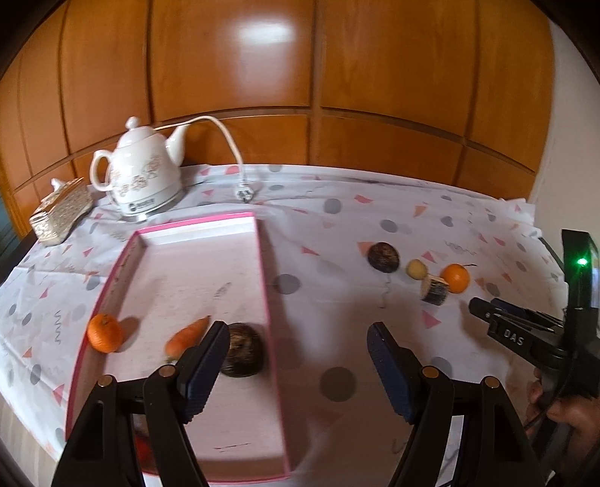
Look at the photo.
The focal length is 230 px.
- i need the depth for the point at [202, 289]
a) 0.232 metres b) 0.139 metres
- a
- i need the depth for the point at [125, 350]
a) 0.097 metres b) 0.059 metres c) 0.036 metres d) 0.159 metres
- d
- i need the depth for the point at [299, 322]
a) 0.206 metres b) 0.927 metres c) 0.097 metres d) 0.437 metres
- a
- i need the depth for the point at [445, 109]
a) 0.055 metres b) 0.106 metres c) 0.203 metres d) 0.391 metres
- d
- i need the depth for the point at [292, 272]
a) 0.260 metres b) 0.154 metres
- a
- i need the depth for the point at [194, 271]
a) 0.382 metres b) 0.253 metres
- b
